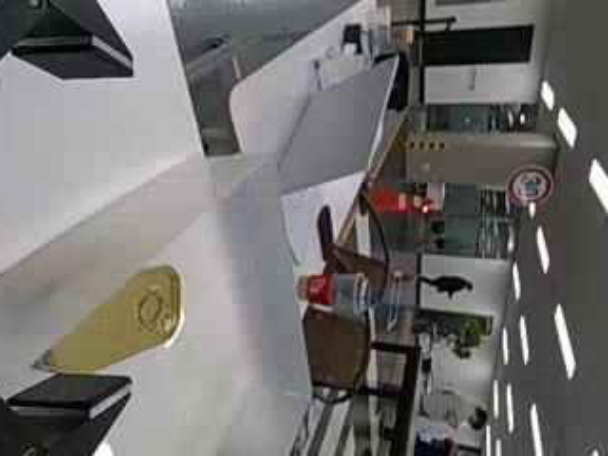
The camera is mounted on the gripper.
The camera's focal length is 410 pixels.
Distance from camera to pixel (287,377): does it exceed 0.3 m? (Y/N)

Y

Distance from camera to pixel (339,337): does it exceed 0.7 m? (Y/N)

Y

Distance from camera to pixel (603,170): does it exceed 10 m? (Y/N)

N

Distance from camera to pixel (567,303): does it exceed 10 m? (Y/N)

N

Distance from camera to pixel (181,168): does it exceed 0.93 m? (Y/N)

N

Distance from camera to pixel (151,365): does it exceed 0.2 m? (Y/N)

Y

